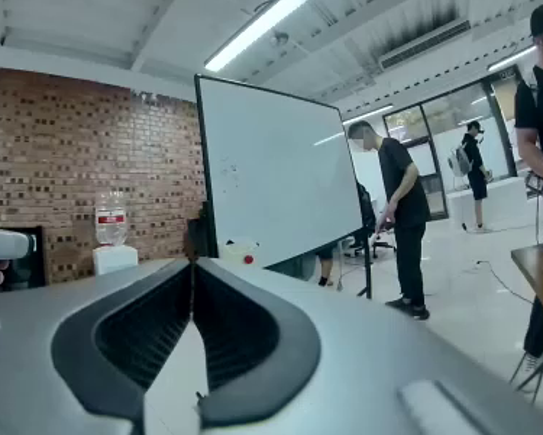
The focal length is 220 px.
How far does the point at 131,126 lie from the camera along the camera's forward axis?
58.79 inches

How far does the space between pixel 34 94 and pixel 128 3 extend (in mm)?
1039

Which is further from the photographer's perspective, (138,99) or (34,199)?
(138,99)

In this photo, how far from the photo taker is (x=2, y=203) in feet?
2.454

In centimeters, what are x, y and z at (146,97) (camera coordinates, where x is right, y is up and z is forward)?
(-112.5, 108.7, 158.9)

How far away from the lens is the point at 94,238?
1303mm

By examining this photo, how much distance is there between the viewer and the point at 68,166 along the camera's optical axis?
111.0 centimetres

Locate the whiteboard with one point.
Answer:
[281,173]

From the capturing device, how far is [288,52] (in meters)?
1.989

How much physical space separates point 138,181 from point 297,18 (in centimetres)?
206.3

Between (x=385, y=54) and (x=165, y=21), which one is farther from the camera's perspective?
(x=385, y=54)

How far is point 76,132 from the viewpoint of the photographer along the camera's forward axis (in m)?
1.123

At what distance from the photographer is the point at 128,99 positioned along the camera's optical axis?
4.742 ft

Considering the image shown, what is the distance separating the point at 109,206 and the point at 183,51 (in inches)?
63.02

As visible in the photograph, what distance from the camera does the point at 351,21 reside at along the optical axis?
1.543 m

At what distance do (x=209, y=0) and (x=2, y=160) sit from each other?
1.954 m

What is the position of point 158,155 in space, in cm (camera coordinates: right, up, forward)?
(-99.8, 52.4, 172.3)

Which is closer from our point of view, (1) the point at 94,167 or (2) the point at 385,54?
(1) the point at 94,167
